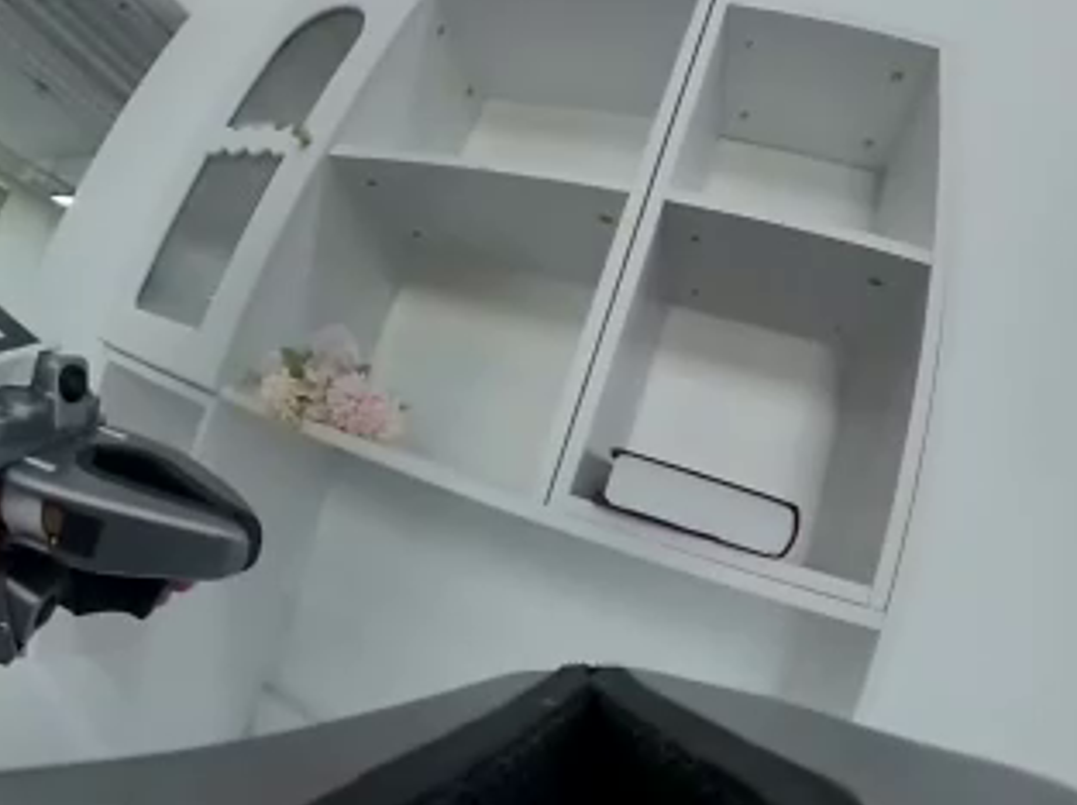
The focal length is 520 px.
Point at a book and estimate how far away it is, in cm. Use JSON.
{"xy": [696, 507], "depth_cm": 39.1}
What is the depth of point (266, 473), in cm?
58.8
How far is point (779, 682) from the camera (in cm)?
56.9
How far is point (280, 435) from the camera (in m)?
0.596
